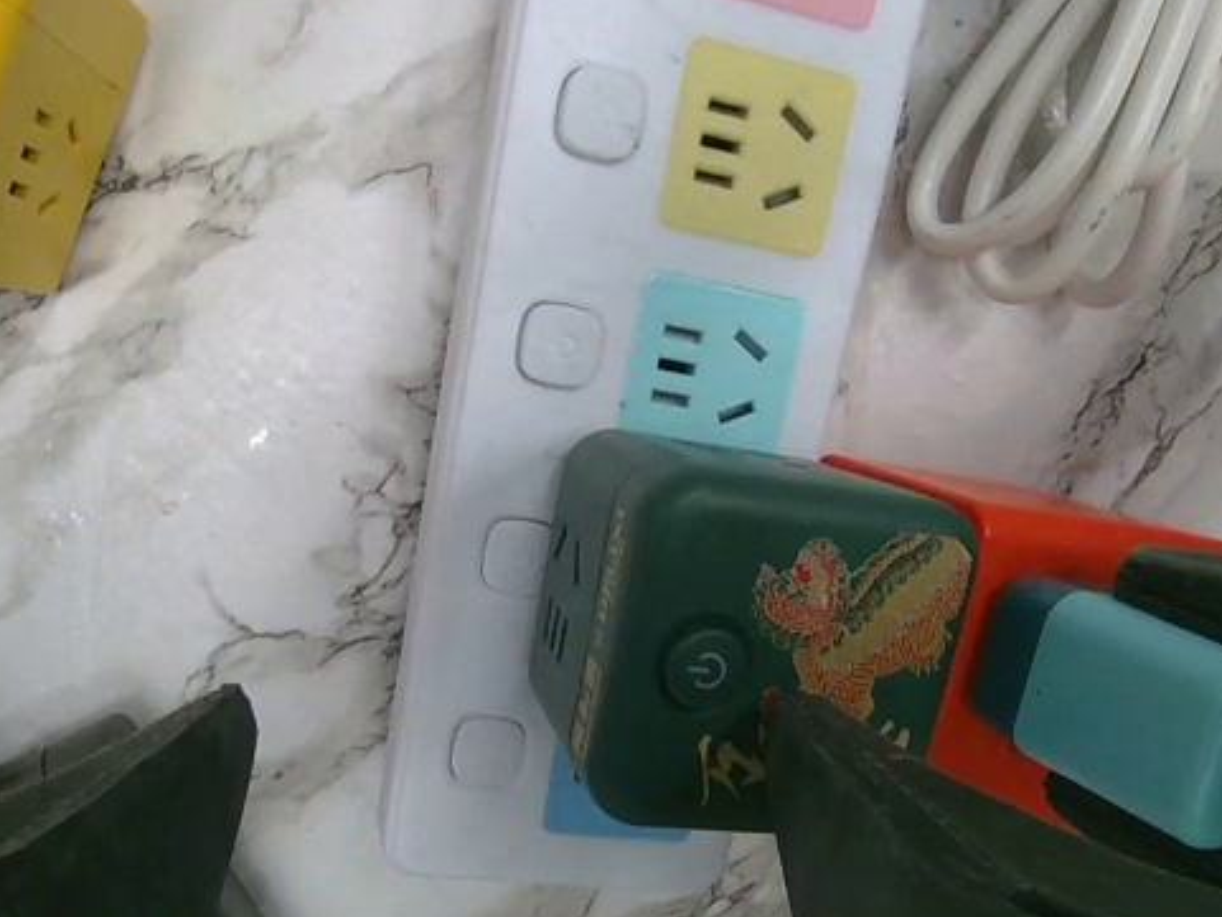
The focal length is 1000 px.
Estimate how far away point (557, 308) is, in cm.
19.1
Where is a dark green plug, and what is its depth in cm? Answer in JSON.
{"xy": [715, 580], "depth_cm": 14.3}
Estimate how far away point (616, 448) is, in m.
0.17
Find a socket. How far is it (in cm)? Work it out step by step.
Pixel: (760, 125)
Endpoints: (736, 242), (777, 59)
Span in pixels = sqrt((777 - 736)**2 + (242 - 59)**2) = 188 px
Real span ~ 3.4 cm
Distance from the camera = focal length * real span / span in pixels = 1000 * 3.4 / 188 = 18.1 cm
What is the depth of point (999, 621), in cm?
16.0
